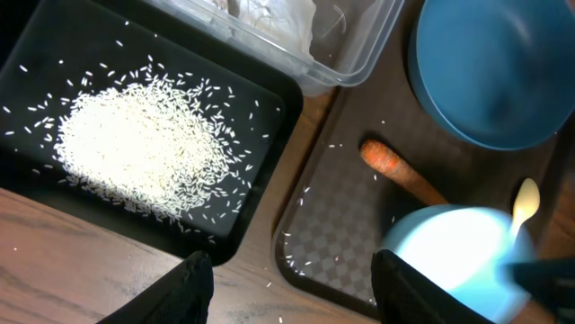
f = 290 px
A vertical line starts at the photo's centre and slides sideways. To reach a side edge without ever crossing the carrot near [380, 157], which way should it slide, right or left?
A. left B. right
Answer: A. left
If I crop the image to keep only what lies right of the gripper, will the carrot near [380, 157] still be in the crop?
A. yes B. no
Answer: A. yes
